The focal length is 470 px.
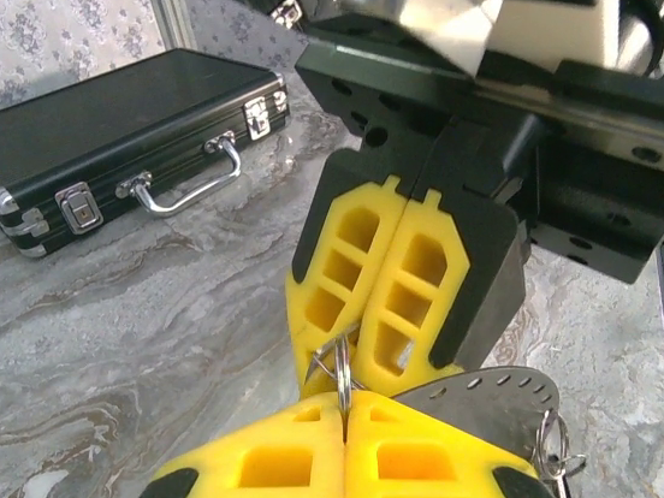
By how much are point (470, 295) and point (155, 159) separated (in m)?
0.38

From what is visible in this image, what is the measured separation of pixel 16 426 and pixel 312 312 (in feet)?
0.80

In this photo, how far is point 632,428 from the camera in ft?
0.77

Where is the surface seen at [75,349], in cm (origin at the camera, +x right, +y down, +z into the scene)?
(-17.0, 6.6, 31.2)

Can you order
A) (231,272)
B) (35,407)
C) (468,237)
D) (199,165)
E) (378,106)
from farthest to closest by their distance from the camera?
1. (199,165)
2. (231,272)
3. (35,407)
4. (378,106)
5. (468,237)

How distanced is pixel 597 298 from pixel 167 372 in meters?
0.28

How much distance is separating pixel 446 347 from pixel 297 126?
0.46 m

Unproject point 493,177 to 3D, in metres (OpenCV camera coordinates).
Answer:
(0.035, -0.015, 0.101)

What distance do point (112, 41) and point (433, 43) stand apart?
2.676 ft

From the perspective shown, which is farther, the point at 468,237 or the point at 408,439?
the point at 468,237

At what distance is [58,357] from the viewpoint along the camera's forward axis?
308 mm

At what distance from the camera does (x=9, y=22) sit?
59.2cm

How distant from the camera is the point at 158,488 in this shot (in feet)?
0.20

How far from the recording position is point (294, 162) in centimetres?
47.5

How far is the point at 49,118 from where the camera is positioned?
1.495 feet

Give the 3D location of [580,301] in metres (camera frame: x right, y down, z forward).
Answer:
(0.160, 0.034, 0.301)

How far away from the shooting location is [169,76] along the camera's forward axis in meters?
0.52

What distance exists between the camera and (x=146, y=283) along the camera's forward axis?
0.36m

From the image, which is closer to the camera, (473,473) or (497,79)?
(473,473)

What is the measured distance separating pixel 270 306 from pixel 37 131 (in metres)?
0.29

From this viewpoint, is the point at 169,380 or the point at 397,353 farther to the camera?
the point at 169,380

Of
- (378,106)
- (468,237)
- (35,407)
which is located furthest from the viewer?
(35,407)

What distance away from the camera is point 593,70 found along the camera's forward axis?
3.87 inches
